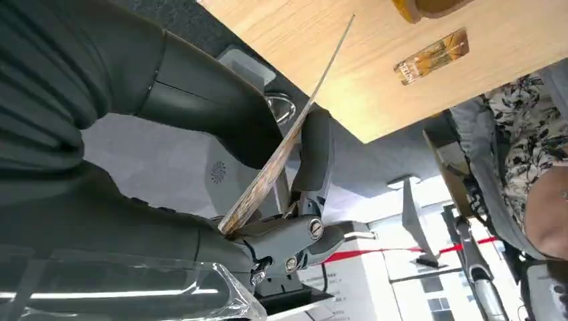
Query: 90 centimetres: is the spot at pixel (143, 128) farther than that from the camera? Return a boolean.
Result: true
Query: How far is the spot at pixel (225, 191) from me, looking through this camera, in cm? Tell me briefly.
Result: 108 centimetres, roughly.
Query: Which sits in front relative to the camera, the spot at pixel (154, 179) or the spot at pixel (478, 275)? Tell me briefly.
Result: That's the spot at pixel (478, 275).
Query: Need the closer of the spot at pixel (480, 22) and the spot at pixel (341, 142) to the camera. Tell me briefly.
Result: the spot at pixel (480, 22)
Query: From this vantage point, how far off is the spot at pixel (411, 44), in cm? Tell me briefly.
Result: Maybe 33 centimetres.
